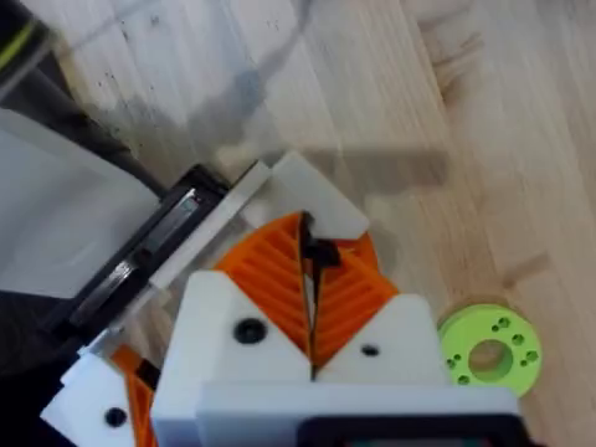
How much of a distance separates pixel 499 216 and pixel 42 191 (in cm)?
34.3

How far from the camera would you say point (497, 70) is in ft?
1.202

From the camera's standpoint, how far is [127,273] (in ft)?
0.659

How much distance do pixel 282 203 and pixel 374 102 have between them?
0.198 meters

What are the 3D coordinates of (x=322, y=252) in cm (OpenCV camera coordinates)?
(1.0, 1.1, 17.9)

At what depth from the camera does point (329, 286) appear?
170 mm

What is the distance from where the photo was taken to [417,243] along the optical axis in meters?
0.388

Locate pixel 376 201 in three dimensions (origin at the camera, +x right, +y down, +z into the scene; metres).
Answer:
(0.067, -0.019, 0.384)

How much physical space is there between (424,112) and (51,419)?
0.327 metres

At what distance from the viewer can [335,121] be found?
1.231ft

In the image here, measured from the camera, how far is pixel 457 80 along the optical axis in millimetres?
368

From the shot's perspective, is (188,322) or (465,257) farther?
(465,257)

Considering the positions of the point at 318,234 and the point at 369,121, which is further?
the point at 369,121

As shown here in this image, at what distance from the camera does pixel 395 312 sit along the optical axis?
0.519ft

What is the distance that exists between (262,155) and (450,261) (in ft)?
0.603

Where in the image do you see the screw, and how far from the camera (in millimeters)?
(320, 253), 179 millimeters

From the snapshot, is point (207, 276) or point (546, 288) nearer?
point (207, 276)

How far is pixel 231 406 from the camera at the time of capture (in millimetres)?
104
